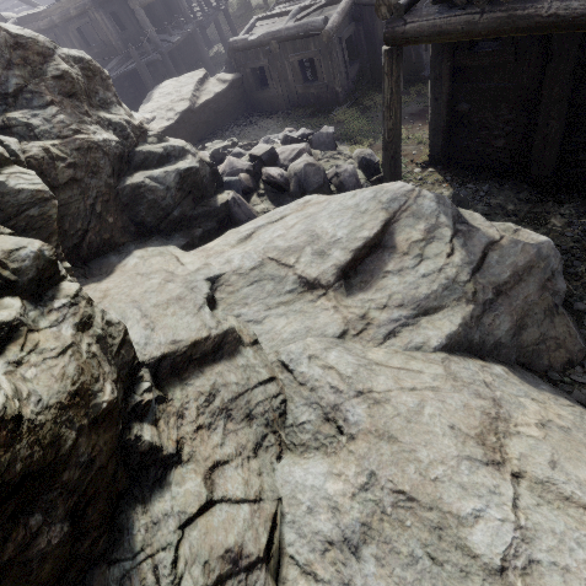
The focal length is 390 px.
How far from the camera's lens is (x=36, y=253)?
352 centimetres

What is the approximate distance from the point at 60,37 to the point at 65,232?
19.4m

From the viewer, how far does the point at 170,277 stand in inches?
255

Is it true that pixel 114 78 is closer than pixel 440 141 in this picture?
No

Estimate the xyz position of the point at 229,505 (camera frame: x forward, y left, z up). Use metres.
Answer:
(3.98, 0.63, -2.06)

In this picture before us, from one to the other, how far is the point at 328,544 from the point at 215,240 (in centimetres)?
629

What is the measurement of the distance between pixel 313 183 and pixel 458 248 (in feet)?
14.2

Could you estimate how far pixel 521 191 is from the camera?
9.16 meters

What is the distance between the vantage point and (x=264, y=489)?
4.27 meters

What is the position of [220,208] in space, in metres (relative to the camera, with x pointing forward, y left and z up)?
(9.50, 1.79, 2.11)

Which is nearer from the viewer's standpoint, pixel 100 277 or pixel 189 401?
pixel 189 401

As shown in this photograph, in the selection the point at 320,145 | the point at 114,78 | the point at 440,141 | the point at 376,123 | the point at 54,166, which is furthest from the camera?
the point at 114,78

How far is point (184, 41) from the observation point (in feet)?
82.3

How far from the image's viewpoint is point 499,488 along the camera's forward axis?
391 centimetres

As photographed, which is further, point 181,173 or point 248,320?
point 181,173

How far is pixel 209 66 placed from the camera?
23161 millimetres

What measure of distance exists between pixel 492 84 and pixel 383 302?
6.23 meters

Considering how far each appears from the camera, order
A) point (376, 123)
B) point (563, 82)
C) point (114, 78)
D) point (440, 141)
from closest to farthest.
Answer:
point (563, 82), point (440, 141), point (376, 123), point (114, 78)

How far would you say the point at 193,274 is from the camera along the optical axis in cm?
660

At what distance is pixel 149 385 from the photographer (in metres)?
4.39

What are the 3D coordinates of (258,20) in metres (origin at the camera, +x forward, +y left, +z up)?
(16.13, 1.48, 11.79)

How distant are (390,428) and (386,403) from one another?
1.00 feet

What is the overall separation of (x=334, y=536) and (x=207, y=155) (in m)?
11.4
